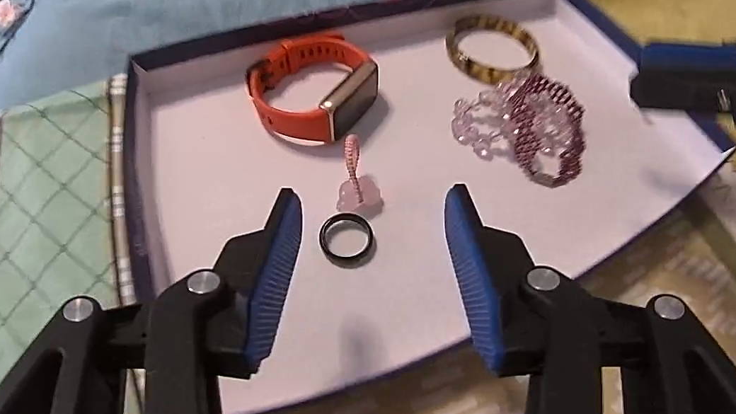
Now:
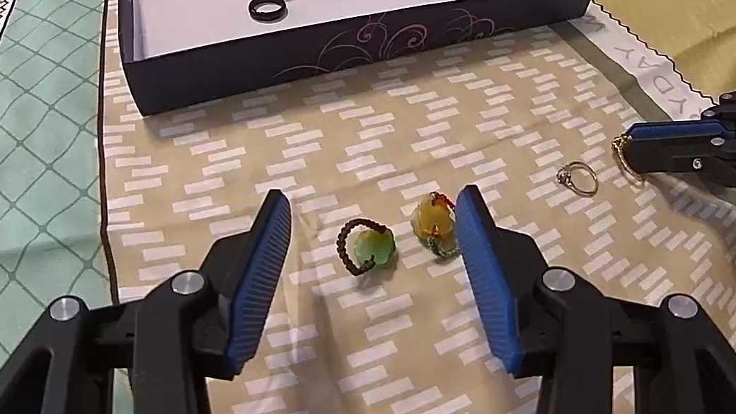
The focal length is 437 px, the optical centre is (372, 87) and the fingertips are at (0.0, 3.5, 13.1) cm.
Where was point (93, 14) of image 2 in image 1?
[96, 223]
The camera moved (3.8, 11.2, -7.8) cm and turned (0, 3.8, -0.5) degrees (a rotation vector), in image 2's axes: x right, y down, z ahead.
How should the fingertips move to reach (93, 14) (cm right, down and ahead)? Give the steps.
In image 1: (96, 223)
Lens distortion: too large to triangulate
Estimated depth ≈ 24.1 cm
Right of the camera ≈ -18.2 cm
Down from the camera ≈ -4.8 cm
From the fingertips = (right, down, depth) - fingertips = (-18.2, -4.8, 24.1) - (0.0, 3.5, 13.1) = (-18.2, -8.3, 11.0) cm
If I closed now, would that point be between the fingertips? no
